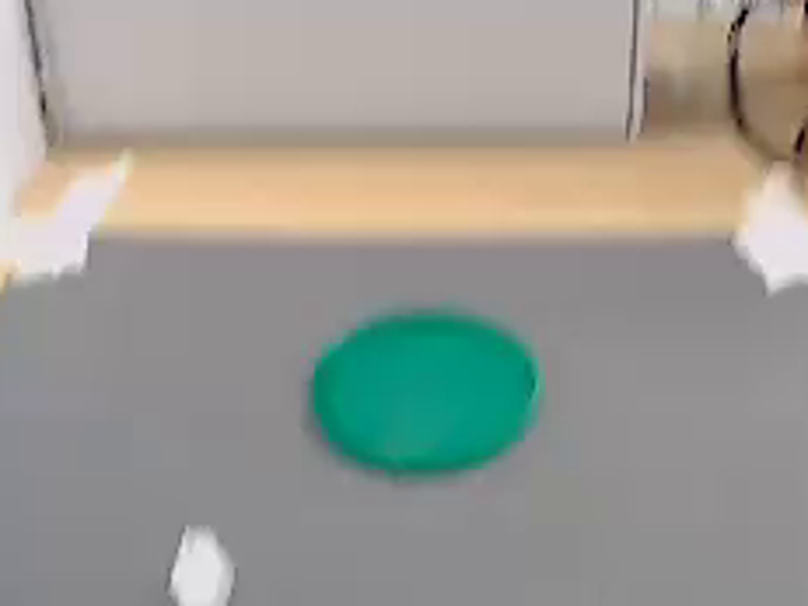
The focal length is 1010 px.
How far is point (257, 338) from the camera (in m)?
0.389
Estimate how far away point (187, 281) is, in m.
0.421
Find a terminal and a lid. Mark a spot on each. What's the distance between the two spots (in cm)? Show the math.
Terminal: at (201, 579), depth ≈ 25.8 cm
Lid: at (424, 390), depth ≈ 35.9 cm
Difference in the image plane ≈ 7.4 cm
Depth difference = 35.9 − 25.8 = 10.1 cm
Total distance = √(difference in the image plane² + depth difference²) = √(7.4² + 10.1²) = 12.5 cm
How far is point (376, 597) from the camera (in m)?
0.278
